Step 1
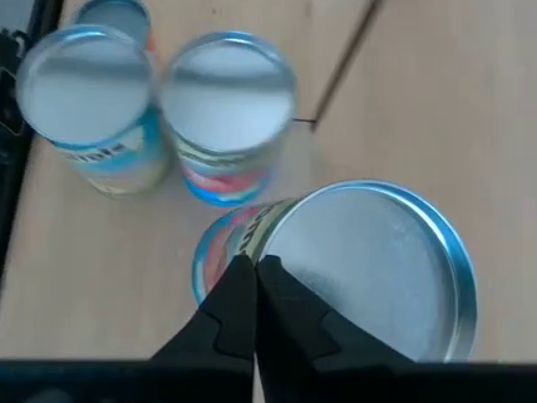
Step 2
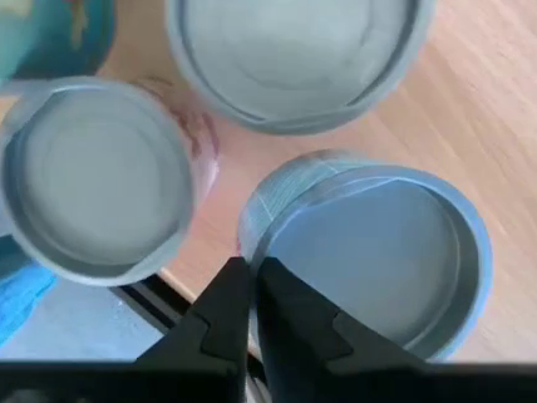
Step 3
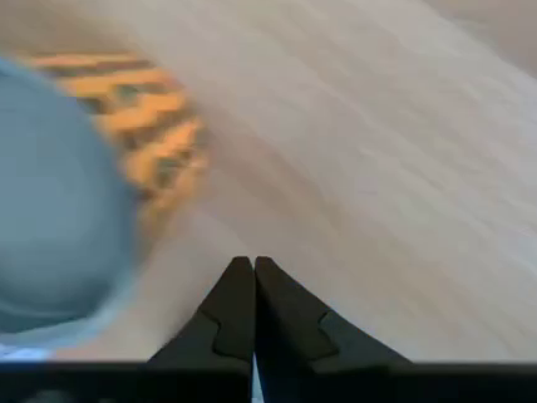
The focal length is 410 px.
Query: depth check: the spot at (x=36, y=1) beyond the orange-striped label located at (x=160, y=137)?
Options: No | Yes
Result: Yes
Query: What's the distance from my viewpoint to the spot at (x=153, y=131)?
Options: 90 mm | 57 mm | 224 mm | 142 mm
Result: 90 mm
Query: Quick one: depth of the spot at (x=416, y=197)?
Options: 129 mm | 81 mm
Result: 129 mm
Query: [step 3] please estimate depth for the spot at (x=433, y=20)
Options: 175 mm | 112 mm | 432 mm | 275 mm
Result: 112 mm
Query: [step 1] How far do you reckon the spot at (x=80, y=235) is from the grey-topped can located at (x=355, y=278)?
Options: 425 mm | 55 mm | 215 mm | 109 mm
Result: 215 mm
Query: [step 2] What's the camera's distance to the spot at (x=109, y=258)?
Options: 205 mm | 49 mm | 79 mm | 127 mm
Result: 127 mm
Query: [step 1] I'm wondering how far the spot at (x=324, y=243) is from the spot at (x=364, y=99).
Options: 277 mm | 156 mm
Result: 277 mm
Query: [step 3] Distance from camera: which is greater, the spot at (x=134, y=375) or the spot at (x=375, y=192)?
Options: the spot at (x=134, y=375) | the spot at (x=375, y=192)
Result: the spot at (x=375, y=192)
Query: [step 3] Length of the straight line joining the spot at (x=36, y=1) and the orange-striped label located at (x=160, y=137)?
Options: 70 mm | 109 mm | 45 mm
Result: 70 mm
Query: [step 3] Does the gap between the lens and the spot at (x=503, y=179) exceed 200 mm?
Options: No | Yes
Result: No
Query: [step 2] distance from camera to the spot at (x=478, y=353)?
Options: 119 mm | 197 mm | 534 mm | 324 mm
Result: 197 mm
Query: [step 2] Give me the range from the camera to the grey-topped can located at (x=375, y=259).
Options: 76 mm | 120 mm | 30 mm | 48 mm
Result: 120 mm
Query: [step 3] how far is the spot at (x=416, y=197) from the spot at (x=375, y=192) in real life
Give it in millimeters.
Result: 12 mm
